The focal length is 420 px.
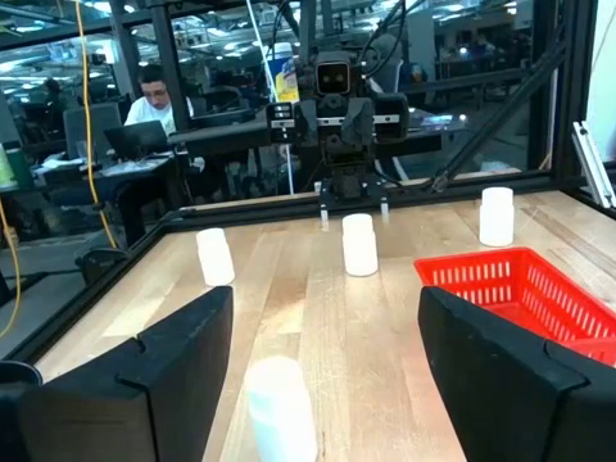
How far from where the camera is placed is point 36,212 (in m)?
2.91

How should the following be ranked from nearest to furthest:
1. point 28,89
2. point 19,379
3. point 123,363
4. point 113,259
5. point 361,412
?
1. point 123,363
2. point 19,379
3. point 361,412
4. point 113,259
5. point 28,89

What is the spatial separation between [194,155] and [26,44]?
2324mm

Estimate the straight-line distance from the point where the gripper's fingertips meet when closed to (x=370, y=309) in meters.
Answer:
0.35

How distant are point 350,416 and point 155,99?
2.22 m

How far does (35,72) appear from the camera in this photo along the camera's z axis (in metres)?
2.62

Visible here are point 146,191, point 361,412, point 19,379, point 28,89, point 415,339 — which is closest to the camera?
point 19,379

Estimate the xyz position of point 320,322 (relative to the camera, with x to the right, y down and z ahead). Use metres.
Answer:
(0.012, 0.096, 0.436)

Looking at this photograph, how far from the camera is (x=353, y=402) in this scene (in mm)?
327

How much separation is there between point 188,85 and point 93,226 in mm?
2317

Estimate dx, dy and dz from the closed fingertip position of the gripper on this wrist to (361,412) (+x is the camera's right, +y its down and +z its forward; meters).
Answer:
(0.035, 0.119, 0.207)

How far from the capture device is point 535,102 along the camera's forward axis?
734mm

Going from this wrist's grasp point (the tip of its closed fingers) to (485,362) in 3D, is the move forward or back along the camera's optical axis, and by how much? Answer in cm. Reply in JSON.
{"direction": "back", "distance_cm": 3.3}

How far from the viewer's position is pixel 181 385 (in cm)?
5.9

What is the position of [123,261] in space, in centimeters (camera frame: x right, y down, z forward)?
(-28.7, 4.7, 63.3)

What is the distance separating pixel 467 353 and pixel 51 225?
135.43 inches

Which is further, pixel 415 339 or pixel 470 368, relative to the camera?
pixel 415 339

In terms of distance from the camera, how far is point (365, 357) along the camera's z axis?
377mm

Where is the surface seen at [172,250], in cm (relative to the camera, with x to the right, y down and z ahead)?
(-22.3, 3.3, 67.3)

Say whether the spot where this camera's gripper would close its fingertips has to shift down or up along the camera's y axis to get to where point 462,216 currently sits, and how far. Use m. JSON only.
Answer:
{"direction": "up", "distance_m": 0.043}

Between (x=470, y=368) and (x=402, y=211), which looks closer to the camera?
(x=470, y=368)

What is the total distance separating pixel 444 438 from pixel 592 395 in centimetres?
26.7

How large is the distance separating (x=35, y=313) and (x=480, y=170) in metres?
2.08

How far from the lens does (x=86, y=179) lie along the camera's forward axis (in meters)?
1.80

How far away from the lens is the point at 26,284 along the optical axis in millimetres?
2272

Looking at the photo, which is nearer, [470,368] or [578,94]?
[470,368]

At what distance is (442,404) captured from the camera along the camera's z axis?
1.034 ft
